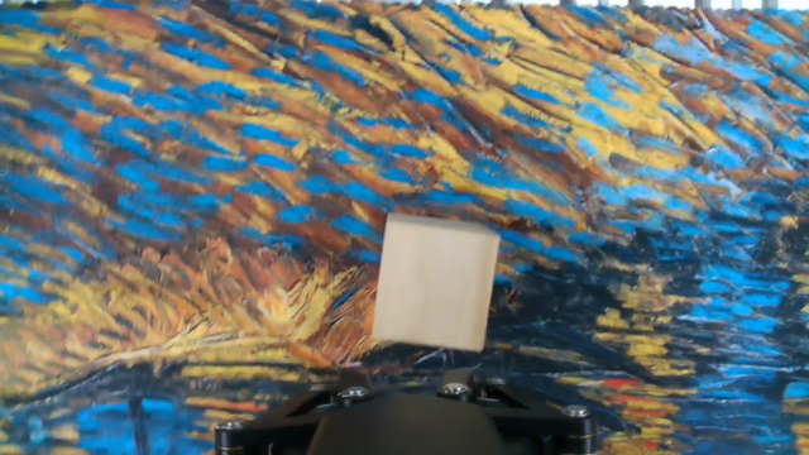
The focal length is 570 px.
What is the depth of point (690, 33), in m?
0.35
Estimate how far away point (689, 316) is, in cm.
36.7
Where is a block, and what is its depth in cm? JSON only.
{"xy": [435, 281], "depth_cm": 29.9}
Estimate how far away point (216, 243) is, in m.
0.35
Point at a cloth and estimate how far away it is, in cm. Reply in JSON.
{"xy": [190, 190], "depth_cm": 34.6}
